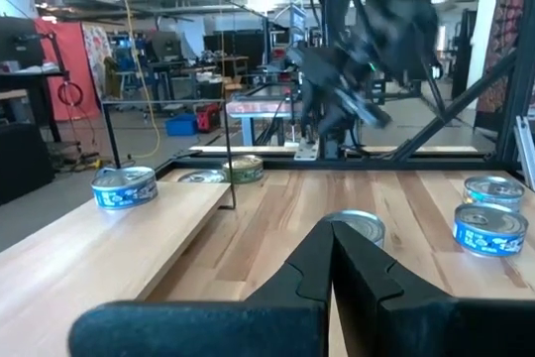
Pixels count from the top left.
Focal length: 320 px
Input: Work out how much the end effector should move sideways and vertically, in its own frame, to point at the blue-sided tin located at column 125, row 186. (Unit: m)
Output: left 0.260; down 0.103
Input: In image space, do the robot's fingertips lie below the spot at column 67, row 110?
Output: yes
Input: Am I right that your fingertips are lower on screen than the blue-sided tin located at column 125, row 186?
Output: yes
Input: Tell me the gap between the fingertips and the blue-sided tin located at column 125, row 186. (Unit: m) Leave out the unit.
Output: 0.423
